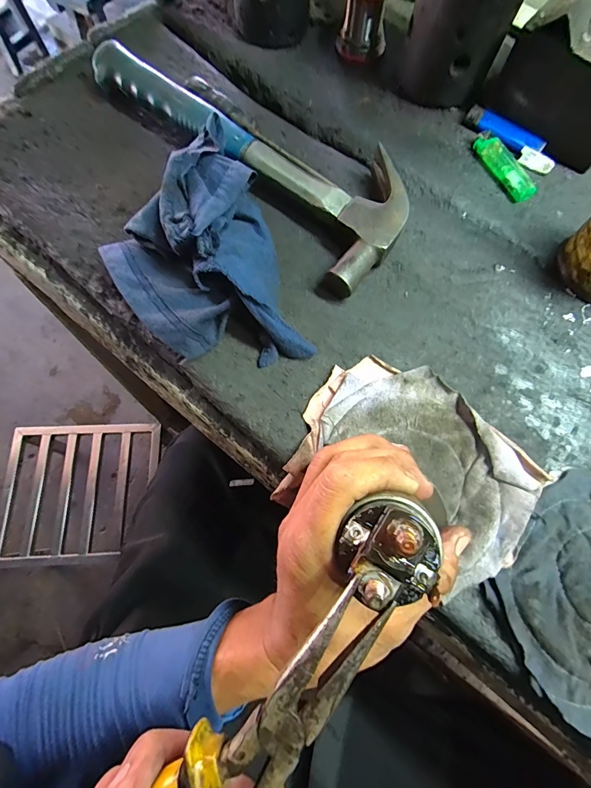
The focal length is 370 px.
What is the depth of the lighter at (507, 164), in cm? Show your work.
Edge pixels: (478, 135), (528, 200)
True span across the line of sight ~ 7.7 cm
Apparent span = sqrt((528 - 478)**2 + (200 - 135)**2) = 82 px
Depth = focal length * true span / apparent span = 370 * 7.7 / 82 = 34.7 cm
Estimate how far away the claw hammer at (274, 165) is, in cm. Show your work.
Edge pixels: (108, 39), (367, 272)
True span across the line of sight ~ 32.5 cm
Apparent span = sqrt((367 - 108)**2 + (272 - 39)**2) = 348 px
Depth = focal length * true span / apparent span = 370 * 32.5 / 348 = 34.6 cm
